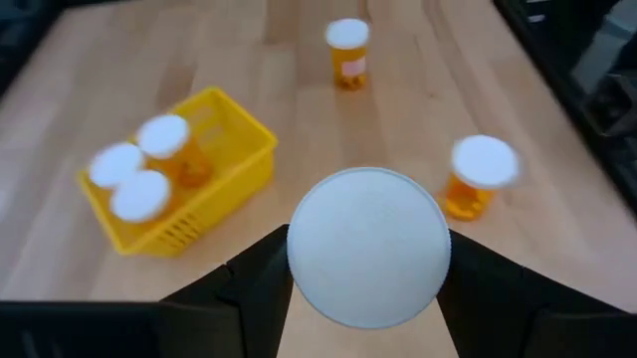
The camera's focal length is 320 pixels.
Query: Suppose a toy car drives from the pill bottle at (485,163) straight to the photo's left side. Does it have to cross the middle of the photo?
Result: Yes
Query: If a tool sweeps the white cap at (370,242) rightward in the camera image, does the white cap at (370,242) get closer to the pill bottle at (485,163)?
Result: Yes
